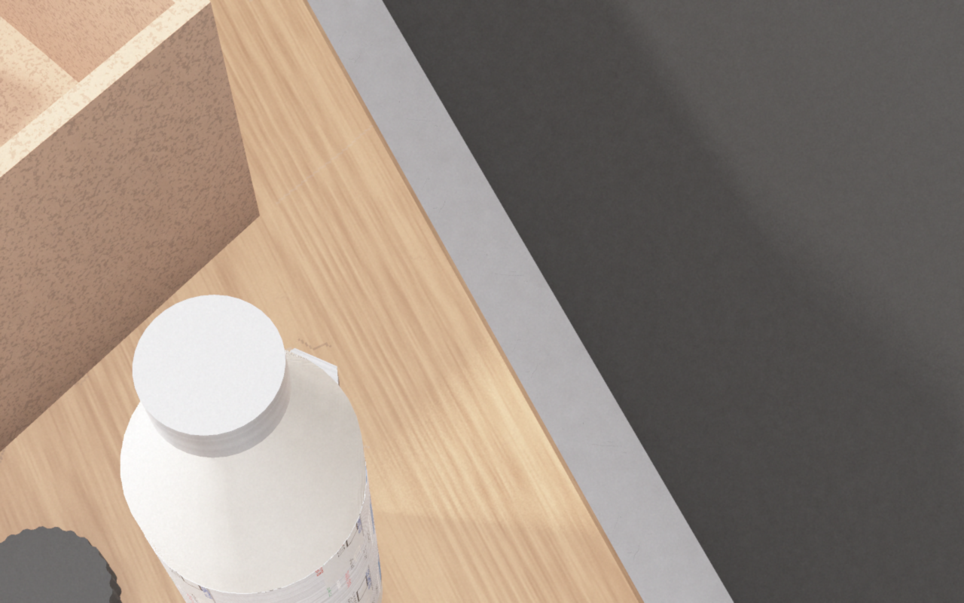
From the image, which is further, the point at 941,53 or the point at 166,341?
the point at 941,53

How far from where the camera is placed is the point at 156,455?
1.066 ft

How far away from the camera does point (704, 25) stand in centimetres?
75.0

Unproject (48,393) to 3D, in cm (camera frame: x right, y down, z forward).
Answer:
(-13.6, 2.9, 48.1)

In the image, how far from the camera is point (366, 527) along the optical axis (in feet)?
1.255

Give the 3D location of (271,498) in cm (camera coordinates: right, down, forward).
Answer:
(-4.5, 4.2, 32.7)

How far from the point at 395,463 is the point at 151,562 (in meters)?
0.080

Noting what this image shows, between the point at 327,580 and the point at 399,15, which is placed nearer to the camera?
the point at 327,580

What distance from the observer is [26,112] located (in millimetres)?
530

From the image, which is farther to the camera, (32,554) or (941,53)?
(941,53)

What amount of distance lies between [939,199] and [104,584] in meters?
0.359

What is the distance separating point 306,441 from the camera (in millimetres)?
329

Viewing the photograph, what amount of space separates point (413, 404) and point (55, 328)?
4.45 inches

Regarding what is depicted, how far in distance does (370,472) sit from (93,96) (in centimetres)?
15.1

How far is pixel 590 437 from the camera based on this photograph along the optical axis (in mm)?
1167

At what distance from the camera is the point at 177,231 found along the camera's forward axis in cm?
47.9

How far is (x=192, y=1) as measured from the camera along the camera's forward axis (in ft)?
1.343

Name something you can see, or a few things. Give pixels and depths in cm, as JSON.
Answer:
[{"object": "bottle", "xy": [246, 463], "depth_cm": 31.8}]
